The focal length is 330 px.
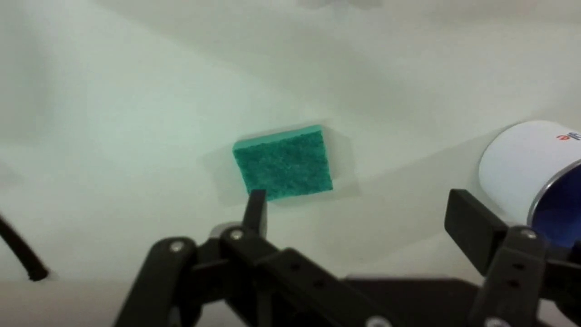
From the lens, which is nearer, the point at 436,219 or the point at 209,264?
the point at 209,264

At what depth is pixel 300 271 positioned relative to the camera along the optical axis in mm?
89

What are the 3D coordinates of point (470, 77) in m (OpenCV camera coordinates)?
(0.153, -0.076, 0.288)

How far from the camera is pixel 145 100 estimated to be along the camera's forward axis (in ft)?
0.97

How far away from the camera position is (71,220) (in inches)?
13.66

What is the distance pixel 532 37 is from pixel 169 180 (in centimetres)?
34.4

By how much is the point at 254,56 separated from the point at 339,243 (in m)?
0.21

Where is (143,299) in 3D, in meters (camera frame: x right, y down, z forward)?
(-0.038, 0.034, 0.085)

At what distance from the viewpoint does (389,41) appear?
276 mm

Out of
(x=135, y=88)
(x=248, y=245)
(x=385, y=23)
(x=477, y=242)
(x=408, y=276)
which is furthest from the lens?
(x=408, y=276)

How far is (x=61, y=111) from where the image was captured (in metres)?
0.30

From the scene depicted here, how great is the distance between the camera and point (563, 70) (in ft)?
0.93

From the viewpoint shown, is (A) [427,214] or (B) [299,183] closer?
(B) [299,183]

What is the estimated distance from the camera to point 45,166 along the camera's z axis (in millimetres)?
322

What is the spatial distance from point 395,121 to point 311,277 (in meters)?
0.24

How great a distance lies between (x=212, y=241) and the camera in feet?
0.39

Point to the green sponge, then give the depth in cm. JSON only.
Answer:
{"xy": [284, 164], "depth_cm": 30.8}

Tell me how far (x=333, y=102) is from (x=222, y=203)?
0.492ft
